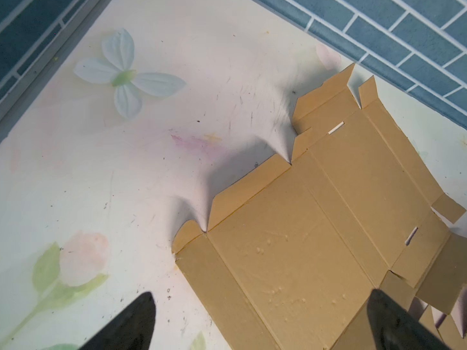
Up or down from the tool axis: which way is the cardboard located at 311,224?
down
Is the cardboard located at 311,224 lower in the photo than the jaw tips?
no
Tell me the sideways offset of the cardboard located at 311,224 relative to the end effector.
7 centimeters right
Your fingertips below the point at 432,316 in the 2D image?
no
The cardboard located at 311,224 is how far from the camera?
29 centimeters
